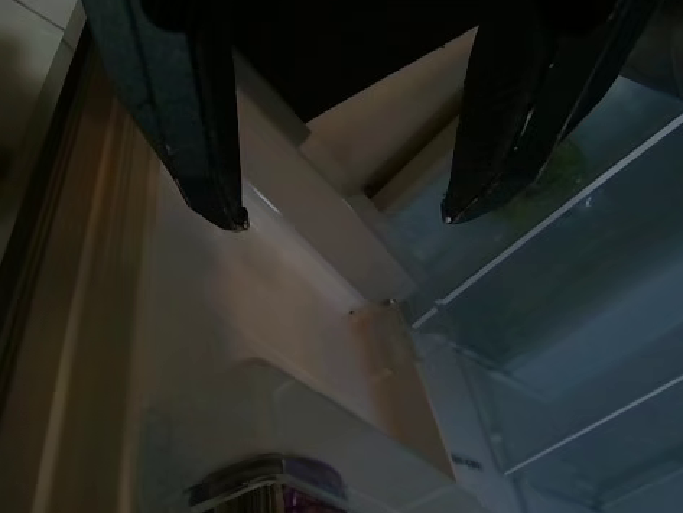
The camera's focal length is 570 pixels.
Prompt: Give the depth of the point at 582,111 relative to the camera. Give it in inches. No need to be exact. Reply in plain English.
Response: About 3 in from the camera.

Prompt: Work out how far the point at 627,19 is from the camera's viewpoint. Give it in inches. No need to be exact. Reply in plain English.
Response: The point at 627,19 sits about 3 in away.

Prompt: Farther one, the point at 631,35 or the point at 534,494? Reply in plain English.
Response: The point at 534,494, by depth.

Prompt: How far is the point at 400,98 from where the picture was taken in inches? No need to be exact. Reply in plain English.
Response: It's 35 in away.

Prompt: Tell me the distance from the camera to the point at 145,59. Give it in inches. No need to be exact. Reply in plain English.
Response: Somewhere near 3 in.

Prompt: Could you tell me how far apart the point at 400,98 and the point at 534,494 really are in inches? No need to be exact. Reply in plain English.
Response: My estimate is 23 in.

